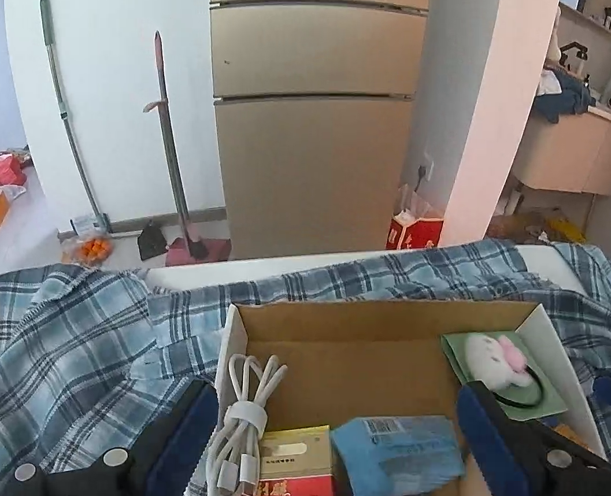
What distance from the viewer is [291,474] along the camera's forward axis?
0.151m

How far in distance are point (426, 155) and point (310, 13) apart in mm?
813

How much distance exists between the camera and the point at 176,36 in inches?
42.24

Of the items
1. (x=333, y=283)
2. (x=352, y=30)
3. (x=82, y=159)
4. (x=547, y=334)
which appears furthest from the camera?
(x=82, y=159)

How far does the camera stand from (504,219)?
1.710 meters

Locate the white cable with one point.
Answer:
(245, 419)

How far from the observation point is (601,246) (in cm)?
153.4

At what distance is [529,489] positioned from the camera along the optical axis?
5.2cm

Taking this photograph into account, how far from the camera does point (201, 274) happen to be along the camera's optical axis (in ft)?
1.039

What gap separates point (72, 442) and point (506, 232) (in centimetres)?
189.2

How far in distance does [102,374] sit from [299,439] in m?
0.155

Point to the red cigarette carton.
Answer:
(288, 481)

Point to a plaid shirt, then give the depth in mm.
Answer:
(73, 355), 214 mm

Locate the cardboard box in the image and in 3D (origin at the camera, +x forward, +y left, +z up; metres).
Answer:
(377, 326), at (0.248, -0.052, -0.056)

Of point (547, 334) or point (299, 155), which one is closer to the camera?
point (547, 334)

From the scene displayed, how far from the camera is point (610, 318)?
0.740ft

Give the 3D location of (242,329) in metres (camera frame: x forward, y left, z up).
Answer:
(0.240, 0.044, -0.055)

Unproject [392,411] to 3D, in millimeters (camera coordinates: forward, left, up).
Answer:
(213, -57, -108)

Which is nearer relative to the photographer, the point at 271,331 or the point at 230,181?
the point at 271,331

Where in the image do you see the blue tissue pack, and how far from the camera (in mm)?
(395, 456), 153 mm

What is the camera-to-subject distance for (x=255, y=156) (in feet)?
3.011

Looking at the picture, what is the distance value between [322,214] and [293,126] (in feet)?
0.989
